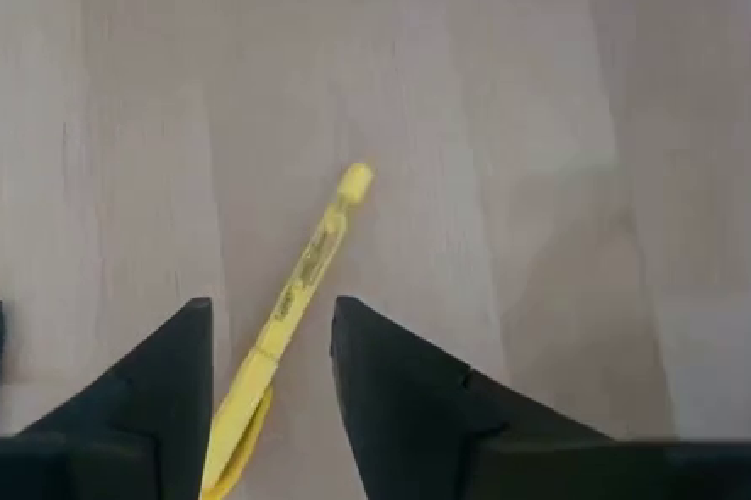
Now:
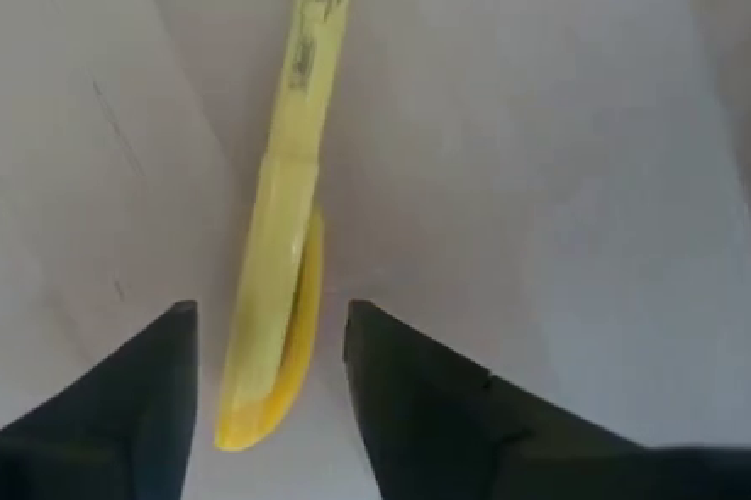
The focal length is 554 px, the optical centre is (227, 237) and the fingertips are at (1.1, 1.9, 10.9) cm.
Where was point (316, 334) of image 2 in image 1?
[248, 460]
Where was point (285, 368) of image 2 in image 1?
[224, 477]
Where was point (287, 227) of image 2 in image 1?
[249, 393]
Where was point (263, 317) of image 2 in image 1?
[220, 439]
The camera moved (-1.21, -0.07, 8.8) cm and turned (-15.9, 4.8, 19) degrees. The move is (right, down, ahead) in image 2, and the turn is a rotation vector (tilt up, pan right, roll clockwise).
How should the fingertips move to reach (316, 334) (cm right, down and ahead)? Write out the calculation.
Same point in image 1: (248, 460)
Lens distortion: small
With the camera's turn undone = (248, 460) rotated by (15.9, -4.8, -19) degrees = (245, 288)
Shift in x = 245 − 316 = -71 px
Pixels from centre = 245 − 227 = 18 px
Depth = (focal length × move right − pixels from centre × move ahead) ÷ shift = (554 × (-1.21) − 18 × 8.8) ÷ (-71) = (-670.34 − 158.4) ÷ (-71) = -828.74 ÷ (-71) = 11.7 cm
Right of the camera = (x − centre x) × depth ÷ focal length = (316 − 227) × 11.7 ÷ 554 = 1.9 cm
Down from the camera = (y − centre y) × depth ÷ focal length = (334 − 237) × 11.7 ÷ 554 = 2.0 cm
Offset = (right, down, depth) − fingertips = (1.9, 2.0, 11.7) − (1.1, 1.9, 10.9) = (0.8, 0.1, 0.8) cm
Between the fingers? maybe
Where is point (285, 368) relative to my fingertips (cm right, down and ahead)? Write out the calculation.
Same point in image 1: (224, 477)
Lens distortion: small
With the camera's turn undone = (224, 477) rotated by (15.9, -4.8, -19) degrees = (228, 309)
Shift in y = 309 − 368 = -59 px
Pixels from centre = 309 − 237 = 72 px
Depth = (focal length × move down − pixels from centre × move ahead) ÷ shift = (554 × (-0.07) − 72 × 8.8) ÷ (-59) = (-38.78 − 633.6) ÷ (-59) = -672.38 ÷ (-59) = 11.4 cm
Right of the camera = (x − centre x) × depth ÷ focal length = (285 − 227) × 11.4 ÷ 554 = 1.2 cm
Down from the camera = (y − centre y) × depth ÷ focal length = (368 − 237) × 11.4 ÷ 554 = 2.7 cm
Offset = (right, down, depth) − fingertips = (1.2, 2.7, 11.4) − (1.1, 1.9, 10.9) = (0.1, 0.8, 0.5) cm
Between the fingers? yes
